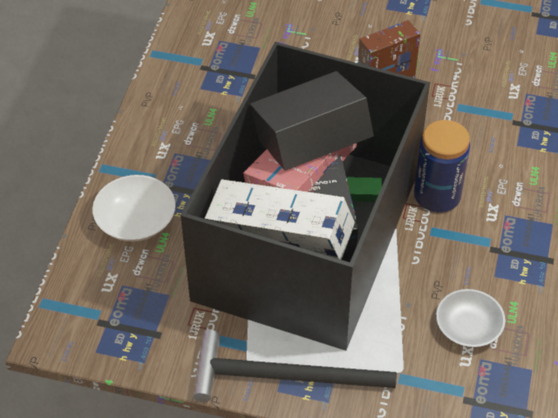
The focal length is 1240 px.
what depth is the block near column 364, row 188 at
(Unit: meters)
approx. 2.05 m
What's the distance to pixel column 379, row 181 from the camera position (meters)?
approx. 2.06 m
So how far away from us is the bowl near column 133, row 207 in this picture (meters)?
approx. 2.06 m
